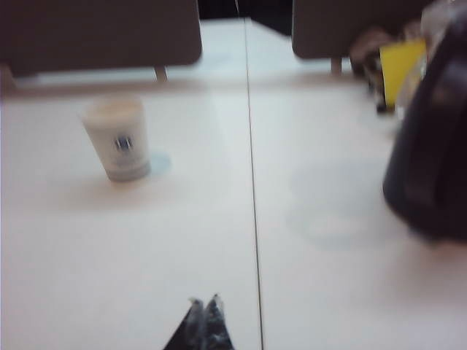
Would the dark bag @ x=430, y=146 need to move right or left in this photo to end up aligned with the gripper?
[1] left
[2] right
[1] left
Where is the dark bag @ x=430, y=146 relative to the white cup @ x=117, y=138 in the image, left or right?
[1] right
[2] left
[1] right
